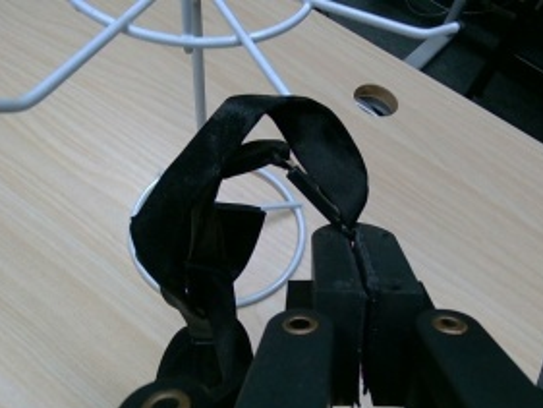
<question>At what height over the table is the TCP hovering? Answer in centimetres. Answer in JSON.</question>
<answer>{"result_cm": 20.1}</answer>
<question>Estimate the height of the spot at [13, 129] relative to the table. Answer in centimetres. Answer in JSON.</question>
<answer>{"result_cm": 0.0}</answer>
